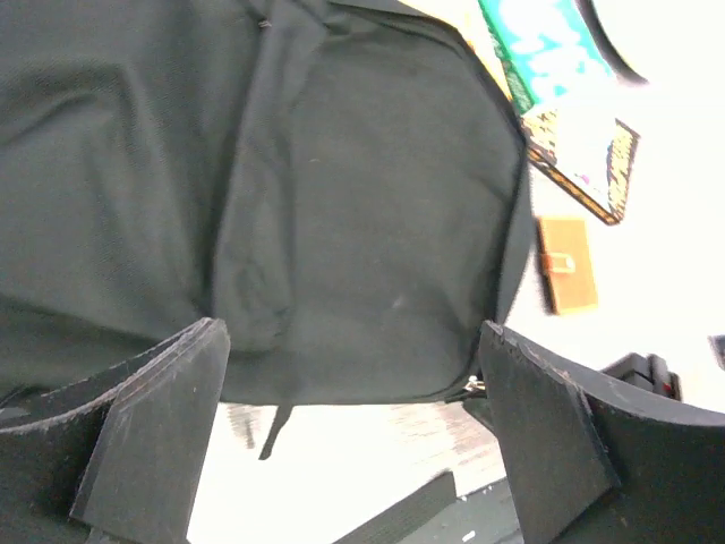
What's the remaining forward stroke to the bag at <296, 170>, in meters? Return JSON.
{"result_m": 0.16}
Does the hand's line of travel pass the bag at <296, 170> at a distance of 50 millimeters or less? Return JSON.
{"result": false}
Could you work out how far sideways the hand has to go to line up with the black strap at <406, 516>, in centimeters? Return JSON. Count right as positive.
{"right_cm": 3}
